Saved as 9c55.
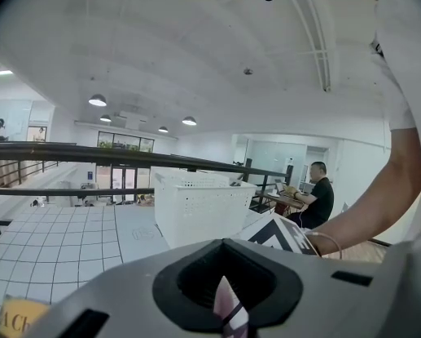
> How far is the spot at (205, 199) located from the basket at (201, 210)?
About 0.1 feet.
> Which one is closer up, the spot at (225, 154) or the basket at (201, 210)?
The basket at (201, 210).
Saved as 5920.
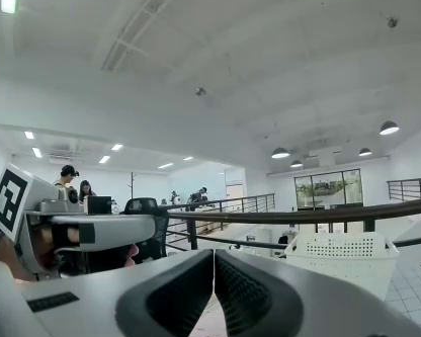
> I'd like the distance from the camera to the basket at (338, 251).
About 1.5 feet.
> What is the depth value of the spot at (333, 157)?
About 16.9 feet.
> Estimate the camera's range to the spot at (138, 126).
About 8.8 feet.
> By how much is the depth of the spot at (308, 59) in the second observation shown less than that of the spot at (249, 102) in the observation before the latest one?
4.5 feet.
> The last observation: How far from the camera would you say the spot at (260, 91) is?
About 11.4 feet.
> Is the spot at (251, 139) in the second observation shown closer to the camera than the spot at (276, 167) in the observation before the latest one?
No.
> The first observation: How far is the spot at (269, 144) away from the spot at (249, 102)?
About 6.7 feet.
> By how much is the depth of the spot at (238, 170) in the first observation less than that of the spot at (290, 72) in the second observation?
4.9 feet.
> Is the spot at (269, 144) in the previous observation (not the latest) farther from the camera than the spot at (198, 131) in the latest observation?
Yes.
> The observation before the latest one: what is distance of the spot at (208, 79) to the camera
About 11.2 feet.
